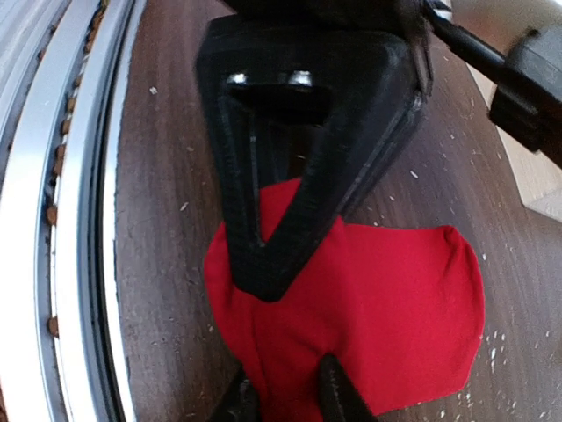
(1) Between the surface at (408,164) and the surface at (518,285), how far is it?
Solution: 12.5 cm
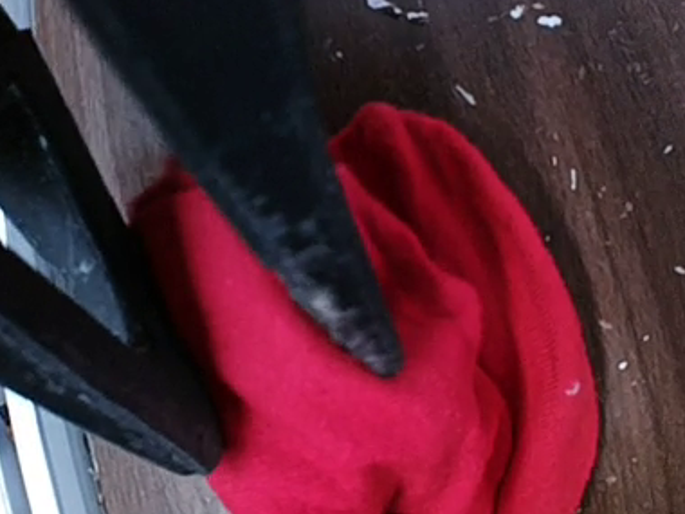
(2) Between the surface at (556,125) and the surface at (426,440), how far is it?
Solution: 6.5 cm
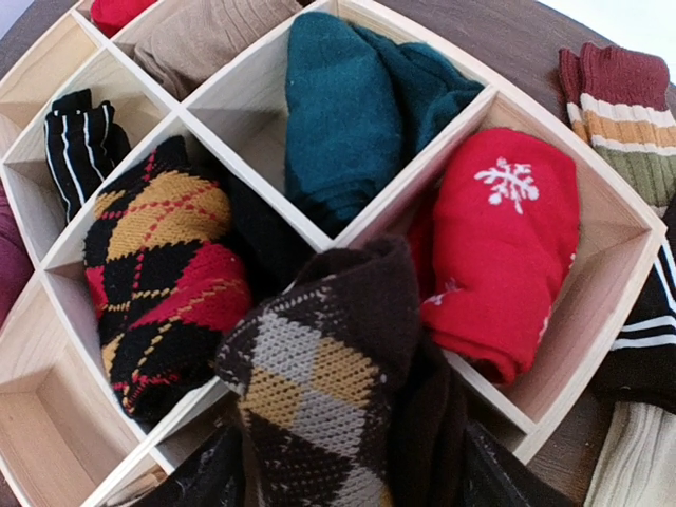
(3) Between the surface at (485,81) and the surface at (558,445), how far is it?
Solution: 15.9 cm
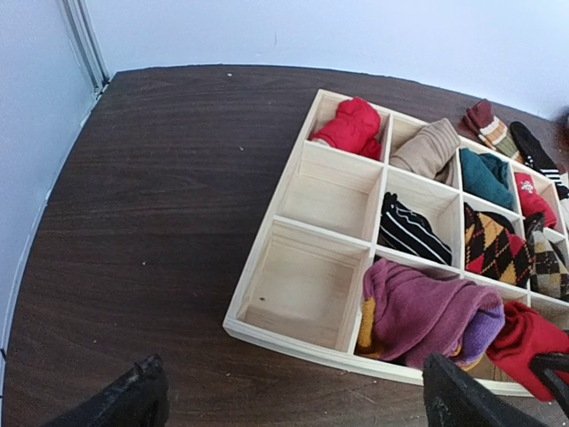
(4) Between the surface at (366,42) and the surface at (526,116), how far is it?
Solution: 37.9 cm
